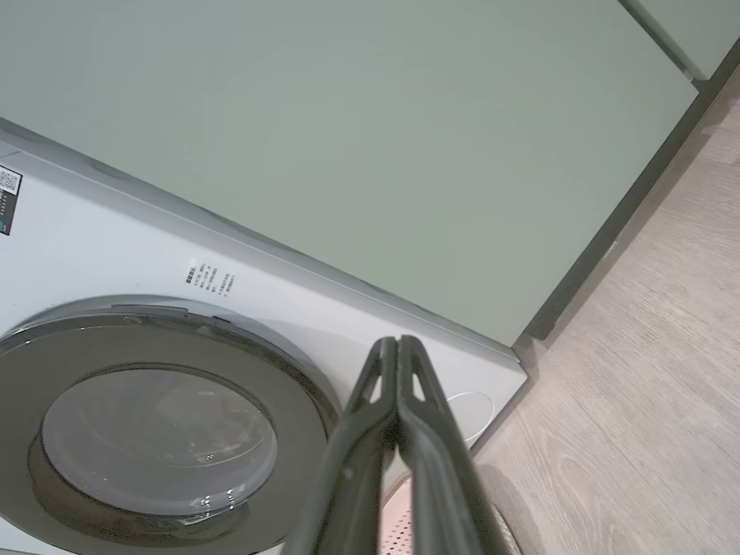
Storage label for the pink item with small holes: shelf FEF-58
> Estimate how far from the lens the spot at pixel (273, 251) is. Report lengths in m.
0.506 m, roughly.
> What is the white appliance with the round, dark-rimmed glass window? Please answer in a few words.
A front-loading washing machine
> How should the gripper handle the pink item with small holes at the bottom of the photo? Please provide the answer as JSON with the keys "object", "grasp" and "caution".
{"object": "pink item with small holes", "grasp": "Approach slowly and grip an exposed edge gently.", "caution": "Avoid squeezing hard or striking nearby surfaces."}
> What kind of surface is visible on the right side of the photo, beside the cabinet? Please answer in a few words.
A light wood-grain floor
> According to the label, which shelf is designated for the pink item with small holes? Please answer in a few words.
Shelf FEF-58
